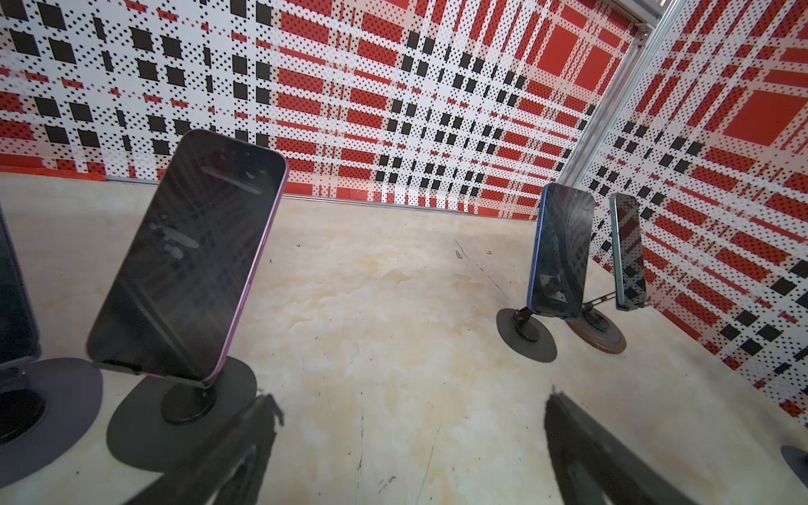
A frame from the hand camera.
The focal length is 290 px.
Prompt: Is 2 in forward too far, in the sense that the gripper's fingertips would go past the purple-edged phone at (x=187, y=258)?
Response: No.

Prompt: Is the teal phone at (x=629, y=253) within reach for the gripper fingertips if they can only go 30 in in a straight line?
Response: Yes.

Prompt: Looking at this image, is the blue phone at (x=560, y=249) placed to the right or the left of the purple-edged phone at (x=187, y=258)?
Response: right

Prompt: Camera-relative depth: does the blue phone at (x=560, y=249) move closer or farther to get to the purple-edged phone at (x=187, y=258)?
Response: closer

